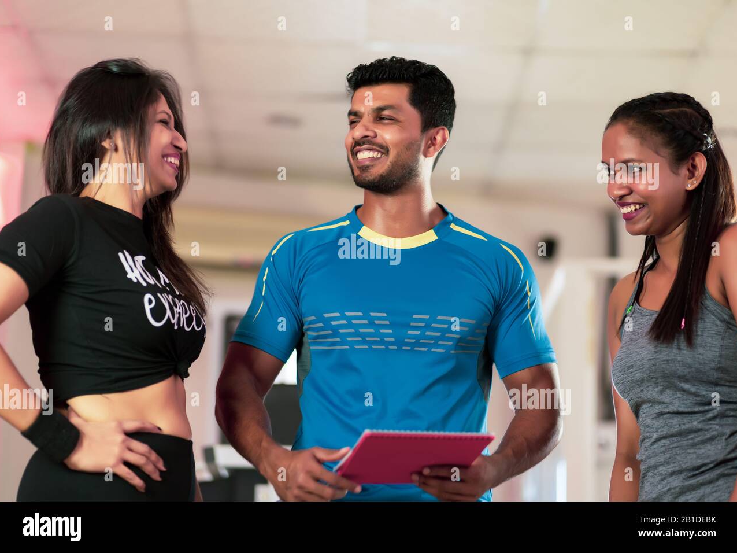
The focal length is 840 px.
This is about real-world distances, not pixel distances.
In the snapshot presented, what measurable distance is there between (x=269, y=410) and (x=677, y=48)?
9.91ft

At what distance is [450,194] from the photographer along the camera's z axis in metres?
6.69

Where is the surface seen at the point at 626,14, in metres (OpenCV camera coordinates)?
(1.23, -1.24, 3.97)

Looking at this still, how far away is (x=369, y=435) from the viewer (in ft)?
4.15

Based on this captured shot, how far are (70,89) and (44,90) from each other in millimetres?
3654

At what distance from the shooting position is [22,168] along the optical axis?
571cm

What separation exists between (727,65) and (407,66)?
121 inches

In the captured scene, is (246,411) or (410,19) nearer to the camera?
(246,411)

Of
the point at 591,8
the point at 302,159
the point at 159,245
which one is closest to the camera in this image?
the point at 159,245

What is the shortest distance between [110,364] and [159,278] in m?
0.24

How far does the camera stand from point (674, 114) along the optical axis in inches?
69.4

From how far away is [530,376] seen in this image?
1.90 meters

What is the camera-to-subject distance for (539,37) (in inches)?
168

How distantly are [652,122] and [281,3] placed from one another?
2610mm

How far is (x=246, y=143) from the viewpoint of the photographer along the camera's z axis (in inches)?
231

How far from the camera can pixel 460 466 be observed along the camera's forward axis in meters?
1.51

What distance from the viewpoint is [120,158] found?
1694 millimetres

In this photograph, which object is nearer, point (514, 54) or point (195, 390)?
point (514, 54)

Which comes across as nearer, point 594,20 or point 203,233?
point 594,20

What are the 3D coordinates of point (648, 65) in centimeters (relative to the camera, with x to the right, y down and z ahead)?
(152, -115, 454)

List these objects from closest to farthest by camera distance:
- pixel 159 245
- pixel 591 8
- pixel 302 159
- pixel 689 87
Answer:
1. pixel 159 245
2. pixel 591 8
3. pixel 689 87
4. pixel 302 159

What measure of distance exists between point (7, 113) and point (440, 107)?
4.07m

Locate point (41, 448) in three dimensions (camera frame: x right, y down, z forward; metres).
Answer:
(-0.54, 0.29, 1.39)
